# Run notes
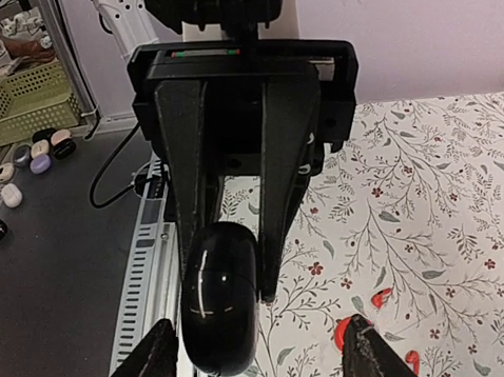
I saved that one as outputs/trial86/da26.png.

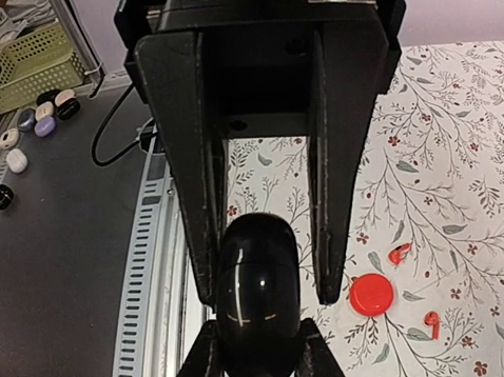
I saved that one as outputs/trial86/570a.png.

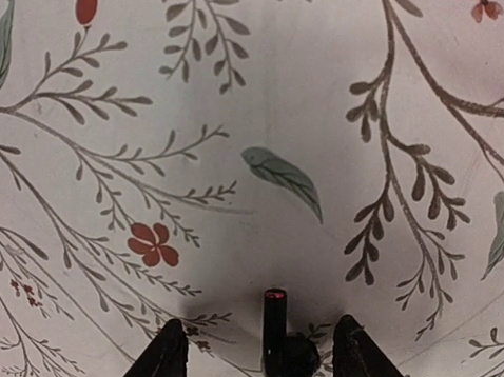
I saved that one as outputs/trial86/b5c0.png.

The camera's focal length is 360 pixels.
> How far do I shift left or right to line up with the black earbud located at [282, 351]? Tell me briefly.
6mm right, approximately.
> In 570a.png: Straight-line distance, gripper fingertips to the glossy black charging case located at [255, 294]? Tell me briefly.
About 22mm from the glossy black charging case located at [255, 294].
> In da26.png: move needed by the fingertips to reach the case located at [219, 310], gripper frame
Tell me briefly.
10mm left, 16mm up and 4mm back to reach the case located at [219, 310].
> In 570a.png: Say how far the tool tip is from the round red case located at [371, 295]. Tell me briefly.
It's 303mm.
